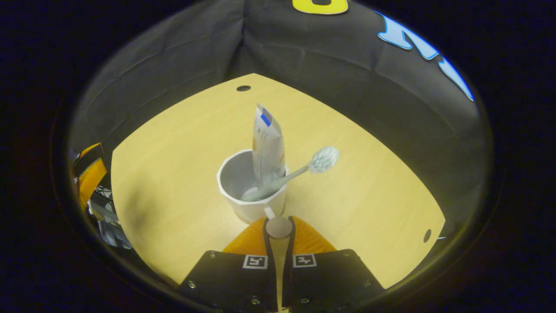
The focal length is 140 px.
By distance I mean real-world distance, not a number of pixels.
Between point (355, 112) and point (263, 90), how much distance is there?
33.9cm

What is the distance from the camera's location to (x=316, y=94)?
0.506 m

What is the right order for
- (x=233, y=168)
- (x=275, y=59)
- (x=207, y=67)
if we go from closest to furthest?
(x=233, y=168) → (x=275, y=59) → (x=207, y=67)

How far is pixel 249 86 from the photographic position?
0.429 meters

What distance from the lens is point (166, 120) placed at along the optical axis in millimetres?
336

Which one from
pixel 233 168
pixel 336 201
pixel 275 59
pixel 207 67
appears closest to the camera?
pixel 233 168

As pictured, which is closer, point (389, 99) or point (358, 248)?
point (358, 248)

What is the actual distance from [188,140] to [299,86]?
500 millimetres

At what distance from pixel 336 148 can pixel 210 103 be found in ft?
1.297

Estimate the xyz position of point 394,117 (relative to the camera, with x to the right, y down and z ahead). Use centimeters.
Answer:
(37.0, -15.4, 31.1)

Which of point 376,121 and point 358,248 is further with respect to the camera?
point 376,121

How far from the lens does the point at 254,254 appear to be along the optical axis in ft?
0.242

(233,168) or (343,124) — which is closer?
(233,168)

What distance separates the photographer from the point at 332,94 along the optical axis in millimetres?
455

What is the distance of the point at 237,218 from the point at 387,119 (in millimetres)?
519

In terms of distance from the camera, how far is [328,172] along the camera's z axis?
0.264 metres

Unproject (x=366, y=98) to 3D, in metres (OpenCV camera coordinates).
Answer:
(0.294, -0.235, 0.355)

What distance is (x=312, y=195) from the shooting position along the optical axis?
23.9cm

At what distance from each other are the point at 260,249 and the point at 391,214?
11.77 inches

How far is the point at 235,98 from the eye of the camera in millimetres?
383

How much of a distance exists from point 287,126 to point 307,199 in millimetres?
193

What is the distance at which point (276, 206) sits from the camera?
148 millimetres

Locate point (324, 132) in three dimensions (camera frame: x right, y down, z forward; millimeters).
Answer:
(110, -76, 320)
